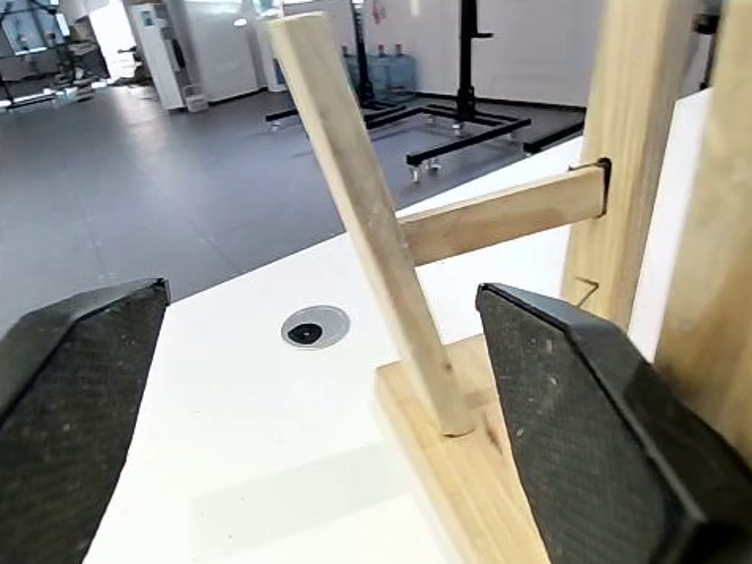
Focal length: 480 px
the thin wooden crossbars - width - 0.8 inches
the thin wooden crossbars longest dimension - 3.6 inches
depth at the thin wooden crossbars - 7.9 inches
